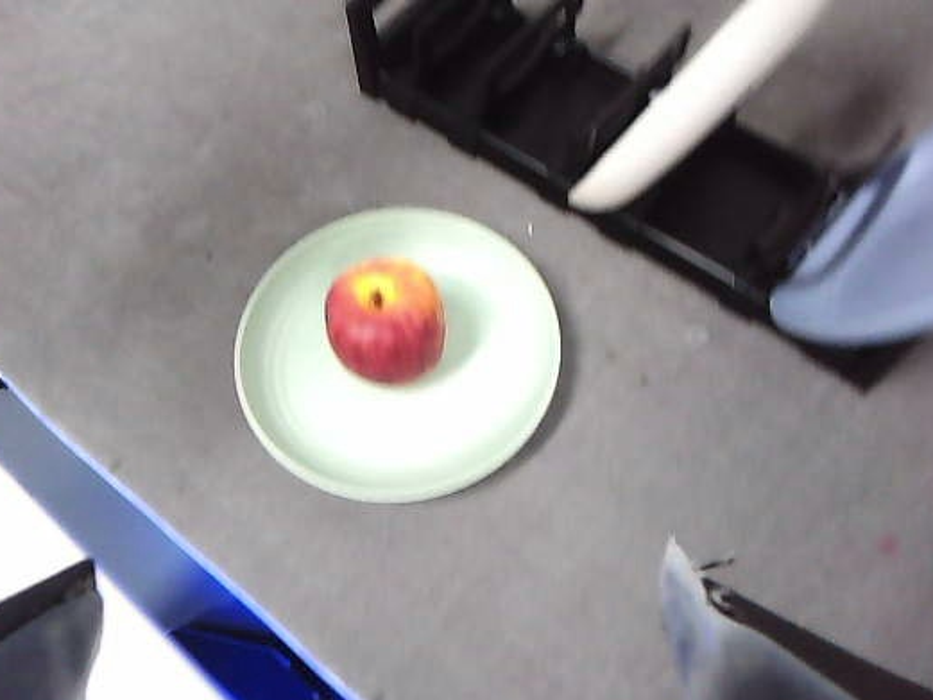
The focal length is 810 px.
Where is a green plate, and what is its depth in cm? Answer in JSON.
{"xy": [353, 437], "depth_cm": 49.0}
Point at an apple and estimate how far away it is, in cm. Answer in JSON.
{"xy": [382, 305], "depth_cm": 45.3}
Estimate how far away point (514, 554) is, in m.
0.463
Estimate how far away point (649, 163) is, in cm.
41.6
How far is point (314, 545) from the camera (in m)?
0.475
